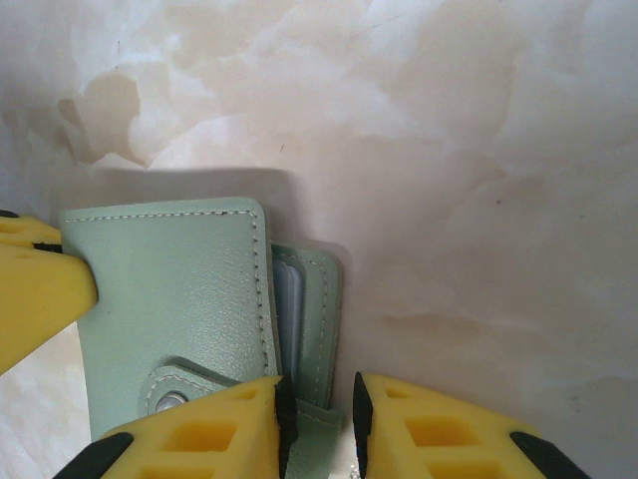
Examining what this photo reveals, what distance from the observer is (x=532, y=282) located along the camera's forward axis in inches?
2.85

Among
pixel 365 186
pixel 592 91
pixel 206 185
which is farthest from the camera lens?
pixel 206 185

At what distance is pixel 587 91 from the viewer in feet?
0.21

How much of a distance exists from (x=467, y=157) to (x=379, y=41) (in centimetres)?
2.9

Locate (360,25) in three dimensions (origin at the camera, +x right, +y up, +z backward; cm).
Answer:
(0.8, 4.4, -7.9)

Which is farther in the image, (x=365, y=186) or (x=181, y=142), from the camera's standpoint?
(x=181, y=142)

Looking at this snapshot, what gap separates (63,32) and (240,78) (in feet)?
0.24

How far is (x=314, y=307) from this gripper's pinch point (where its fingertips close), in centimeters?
2.0

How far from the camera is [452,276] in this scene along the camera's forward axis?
3.11 inches

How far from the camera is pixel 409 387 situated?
0.262ft

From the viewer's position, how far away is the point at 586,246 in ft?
0.22

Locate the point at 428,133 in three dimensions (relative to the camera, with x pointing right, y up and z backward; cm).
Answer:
(2.1, 2.2, -7.7)

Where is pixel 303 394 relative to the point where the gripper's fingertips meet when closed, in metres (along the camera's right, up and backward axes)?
(-0.005, -0.003, -0.007)

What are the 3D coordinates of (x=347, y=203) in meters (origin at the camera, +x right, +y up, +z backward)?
(0.006, 0.009, -0.087)

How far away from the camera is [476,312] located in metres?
0.08

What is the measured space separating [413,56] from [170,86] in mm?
66

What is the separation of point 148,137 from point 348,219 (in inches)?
2.60

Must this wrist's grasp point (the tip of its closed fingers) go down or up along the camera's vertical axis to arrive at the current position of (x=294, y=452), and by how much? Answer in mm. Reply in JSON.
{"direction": "down", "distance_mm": 20}

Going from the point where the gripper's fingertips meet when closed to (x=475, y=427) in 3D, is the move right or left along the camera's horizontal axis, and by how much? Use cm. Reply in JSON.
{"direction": "right", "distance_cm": 2.5}

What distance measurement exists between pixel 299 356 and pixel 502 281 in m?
0.05

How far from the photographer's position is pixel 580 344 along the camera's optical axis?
0.230 ft

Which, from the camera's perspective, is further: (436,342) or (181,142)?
(181,142)

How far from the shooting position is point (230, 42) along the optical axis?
9.4 centimetres

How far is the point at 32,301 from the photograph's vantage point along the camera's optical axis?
0.10 meters

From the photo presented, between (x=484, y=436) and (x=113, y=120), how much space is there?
0.12m

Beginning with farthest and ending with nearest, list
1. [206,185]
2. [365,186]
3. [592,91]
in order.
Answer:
[206,185] → [365,186] → [592,91]

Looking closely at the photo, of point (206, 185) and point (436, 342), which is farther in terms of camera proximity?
point (206, 185)
